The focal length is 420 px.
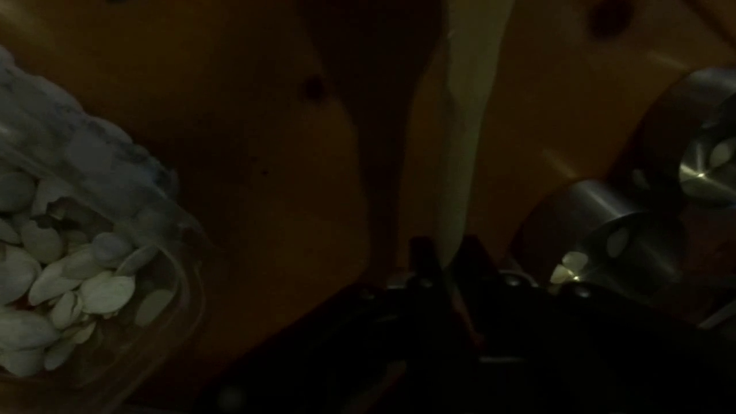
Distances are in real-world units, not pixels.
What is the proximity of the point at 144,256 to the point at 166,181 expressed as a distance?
30 mm

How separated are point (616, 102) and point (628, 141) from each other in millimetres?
23

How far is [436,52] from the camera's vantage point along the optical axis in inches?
6.39

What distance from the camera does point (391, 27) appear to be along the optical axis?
0.508 feet

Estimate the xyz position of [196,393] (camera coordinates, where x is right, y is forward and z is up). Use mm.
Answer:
(-98, 237, -103)

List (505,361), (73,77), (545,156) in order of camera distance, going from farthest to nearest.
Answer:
(545,156) → (73,77) → (505,361)

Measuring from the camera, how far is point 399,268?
0.709 ft

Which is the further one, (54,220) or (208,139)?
(208,139)

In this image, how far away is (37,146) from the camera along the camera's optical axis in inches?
5.09

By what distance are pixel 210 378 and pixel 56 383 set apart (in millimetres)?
76

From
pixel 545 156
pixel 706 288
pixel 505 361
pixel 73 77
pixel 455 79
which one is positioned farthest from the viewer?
pixel 706 288

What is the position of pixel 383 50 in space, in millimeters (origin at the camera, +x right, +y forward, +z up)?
(4, 158, 60)

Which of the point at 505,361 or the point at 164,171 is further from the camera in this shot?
the point at 164,171

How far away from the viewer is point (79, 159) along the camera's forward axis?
0.446 ft

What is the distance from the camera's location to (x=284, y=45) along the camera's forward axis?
0.498ft

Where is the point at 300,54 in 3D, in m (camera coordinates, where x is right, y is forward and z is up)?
(-0.026, 0.155, 0.057)

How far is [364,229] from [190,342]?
0.11 meters

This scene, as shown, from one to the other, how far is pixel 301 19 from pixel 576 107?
0.400 ft

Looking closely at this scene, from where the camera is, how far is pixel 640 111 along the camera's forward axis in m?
0.19

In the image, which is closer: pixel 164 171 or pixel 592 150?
pixel 164 171

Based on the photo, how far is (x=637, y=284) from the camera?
22.1cm

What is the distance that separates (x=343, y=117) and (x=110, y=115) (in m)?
0.09

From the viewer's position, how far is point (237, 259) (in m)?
0.20
